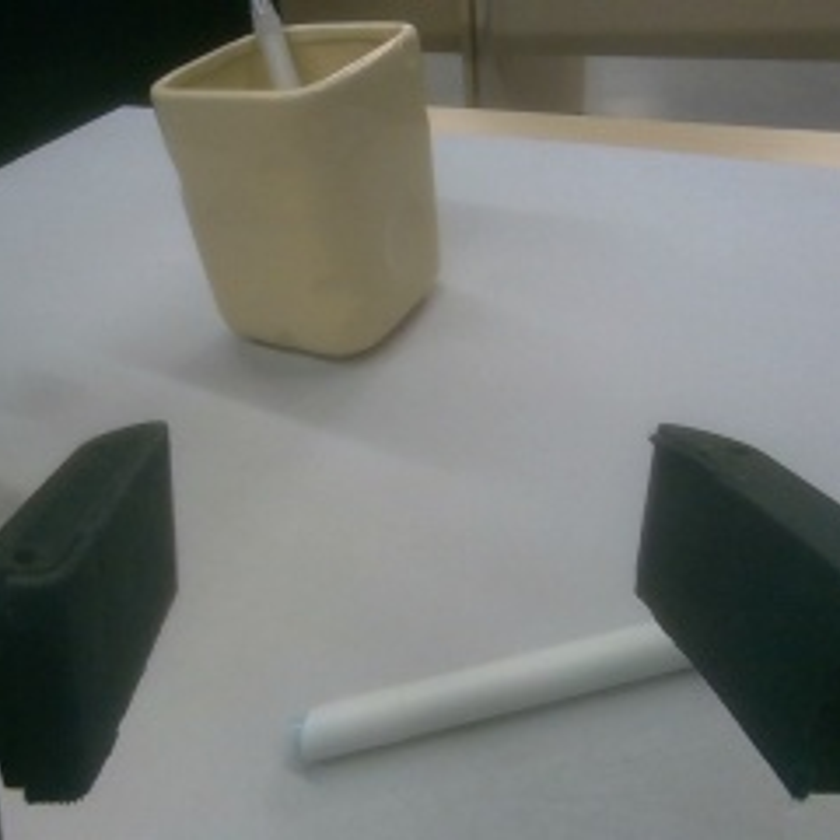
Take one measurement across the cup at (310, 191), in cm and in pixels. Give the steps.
Physical span ≈ 9.7 cm
Edges: (187, 205), (431, 179)
Apparent span = √((431 − 187)² + (205 − 179)²) = 245 px
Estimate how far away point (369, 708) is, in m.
0.187
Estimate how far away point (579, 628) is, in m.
0.205
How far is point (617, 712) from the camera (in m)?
0.185
